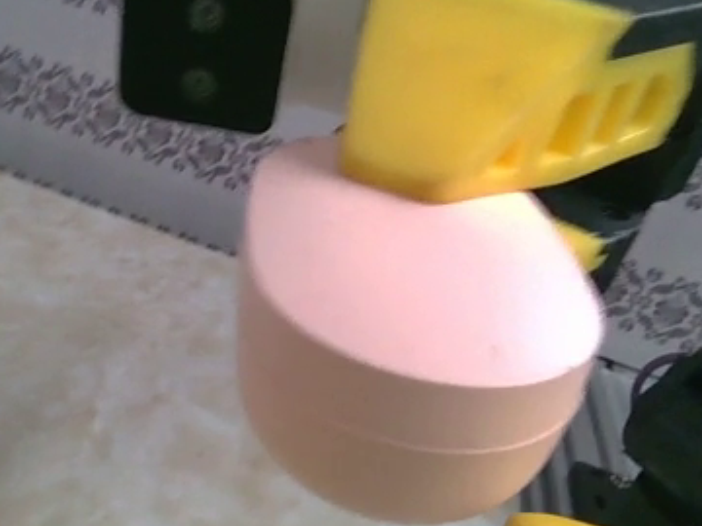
### Where along the depth axis is the case at pixel (412, 361), counting from the camera (cm)? Answer in a sentence.
Its depth is about 7.4 centimetres.

### Next: pixel (127, 55) or pixel (291, 291), which is closer to the camera? Tell me briefly.
Pixel (291, 291), by the look of it.

### Which one is deeper in the image, pixel (336, 291) or pixel (155, 147)? Tell me briefly.
Pixel (155, 147), I'd say.

### Pixel (595, 260): less than 7 centimetres from camera? (Y/N)
N.

### how much deeper in the frame is pixel (236, 193) than pixel (587, 36)
I need it in cm. Tell me briefly.
Close to 70.0 centimetres.

### If I drew a straight line from the case at pixel (412, 361) to pixel (595, 260), how long would it be (cm)? Tell me briefly.
Roughly 9.2 centimetres.

### For the log: distance between pixel (236, 193) and pixel (336, 291) (cm)? Tell me briefly.
Approximately 73.2 centimetres.

### If I drew a straight line from pixel (155, 147) to pixel (291, 291), how long would it be (cm)? Answer in a sentence.
I'd say 75.2 centimetres.

